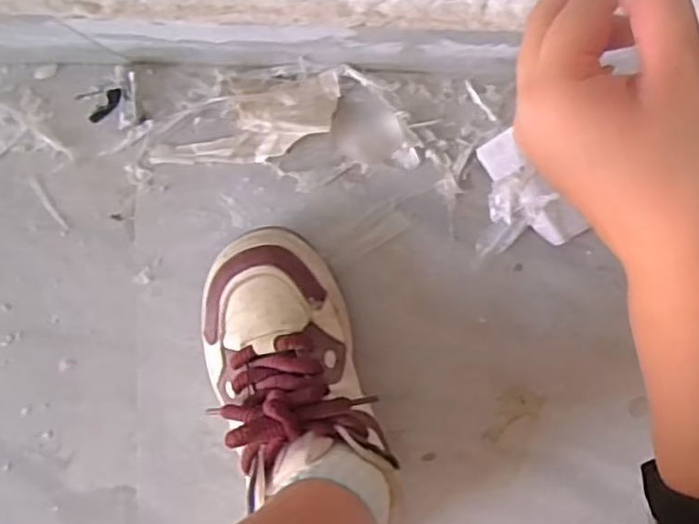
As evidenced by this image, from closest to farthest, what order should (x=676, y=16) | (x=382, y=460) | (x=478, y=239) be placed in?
1. (x=676, y=16)
2. (x=382, y=460)
3. (x=478, y=239)

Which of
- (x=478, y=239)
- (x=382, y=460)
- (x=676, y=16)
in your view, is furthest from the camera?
(x=478, y=239)

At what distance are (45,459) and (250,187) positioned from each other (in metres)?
0.268

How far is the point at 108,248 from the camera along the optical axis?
54.2 cm

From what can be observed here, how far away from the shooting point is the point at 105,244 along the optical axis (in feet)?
1.780

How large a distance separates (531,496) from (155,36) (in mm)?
423

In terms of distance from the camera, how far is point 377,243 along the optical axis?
1.701 ft

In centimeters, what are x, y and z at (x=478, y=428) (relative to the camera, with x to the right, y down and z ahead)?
(9.9, 12.9, 52.0)

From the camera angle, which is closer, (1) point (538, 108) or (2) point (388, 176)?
(1) point (538, 108)

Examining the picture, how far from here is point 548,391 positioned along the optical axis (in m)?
0.512

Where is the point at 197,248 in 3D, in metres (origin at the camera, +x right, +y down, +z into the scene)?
(-0.118, -0.011, 0.538)

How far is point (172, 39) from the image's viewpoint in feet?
1.474

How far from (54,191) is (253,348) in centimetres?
21.6

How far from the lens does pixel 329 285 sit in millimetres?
492

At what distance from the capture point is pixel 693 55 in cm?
20.0

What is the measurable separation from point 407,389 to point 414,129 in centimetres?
20.0

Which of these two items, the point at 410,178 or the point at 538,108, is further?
the point at 410,178

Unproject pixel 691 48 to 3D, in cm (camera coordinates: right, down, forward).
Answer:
(10.5, -6.5, 20.1)

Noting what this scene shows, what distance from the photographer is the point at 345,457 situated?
1.385 feet

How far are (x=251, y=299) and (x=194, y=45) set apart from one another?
0.175m

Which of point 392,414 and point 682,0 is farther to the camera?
point 392,414

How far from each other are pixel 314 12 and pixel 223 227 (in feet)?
0.661

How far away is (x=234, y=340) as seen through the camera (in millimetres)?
472
